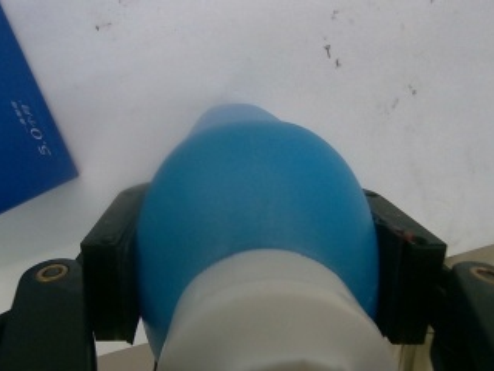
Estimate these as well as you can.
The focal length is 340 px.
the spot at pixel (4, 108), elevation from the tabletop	1.7 in
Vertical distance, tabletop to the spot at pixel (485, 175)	0.0 in
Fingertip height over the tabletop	4.4 in
